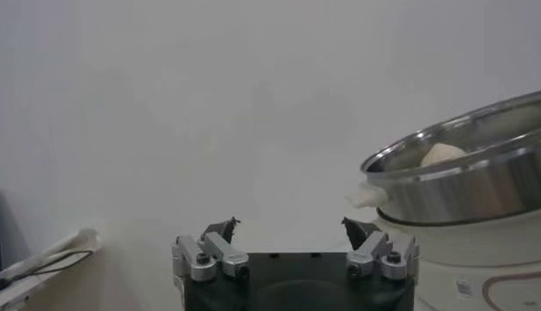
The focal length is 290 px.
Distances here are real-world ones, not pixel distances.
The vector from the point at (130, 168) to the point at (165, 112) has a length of 16 centimetres.
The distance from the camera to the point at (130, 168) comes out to 67 centimetres.
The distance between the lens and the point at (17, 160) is 69 centimetres.
